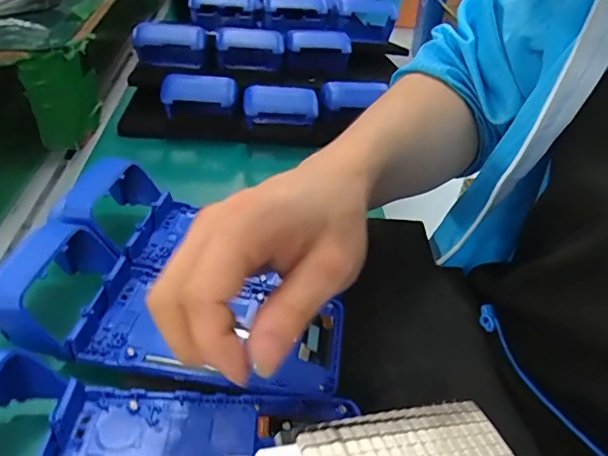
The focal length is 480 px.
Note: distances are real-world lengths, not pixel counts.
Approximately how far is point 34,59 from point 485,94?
39.5cm

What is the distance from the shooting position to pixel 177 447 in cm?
25.9

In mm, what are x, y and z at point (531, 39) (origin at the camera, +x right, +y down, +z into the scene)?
(144, -120, 304)

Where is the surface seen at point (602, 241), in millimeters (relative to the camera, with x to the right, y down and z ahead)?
(136, 6, 218)

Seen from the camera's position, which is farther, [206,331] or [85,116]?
[85,116]

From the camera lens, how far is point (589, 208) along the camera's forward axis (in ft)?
0.74

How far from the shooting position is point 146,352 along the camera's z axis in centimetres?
30.4

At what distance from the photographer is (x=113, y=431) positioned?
264mm

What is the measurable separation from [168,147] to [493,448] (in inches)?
17.27

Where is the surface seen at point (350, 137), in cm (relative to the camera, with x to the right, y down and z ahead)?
(3.1, -6.0, 31.9)

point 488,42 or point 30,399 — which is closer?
point 30,399

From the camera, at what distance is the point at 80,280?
1.200ft

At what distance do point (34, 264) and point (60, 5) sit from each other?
0.37 metres

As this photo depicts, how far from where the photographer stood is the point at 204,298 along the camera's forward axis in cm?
19.5

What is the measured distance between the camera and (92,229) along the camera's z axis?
0.34 metres

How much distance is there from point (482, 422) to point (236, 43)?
0.49 m

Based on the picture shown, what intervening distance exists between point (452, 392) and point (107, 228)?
317 mm

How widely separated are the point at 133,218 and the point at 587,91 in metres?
0.36

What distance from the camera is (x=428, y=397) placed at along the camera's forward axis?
0.36m

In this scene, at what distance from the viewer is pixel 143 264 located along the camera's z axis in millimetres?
361

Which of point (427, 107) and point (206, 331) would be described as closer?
point (206, 331)

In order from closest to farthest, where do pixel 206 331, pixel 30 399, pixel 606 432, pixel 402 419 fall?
1. pixel 206 331
2. pixel 402 419
3. pixel 606 432
4. pixel 30 399

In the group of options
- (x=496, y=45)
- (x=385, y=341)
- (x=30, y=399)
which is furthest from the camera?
(x=385, y=341)
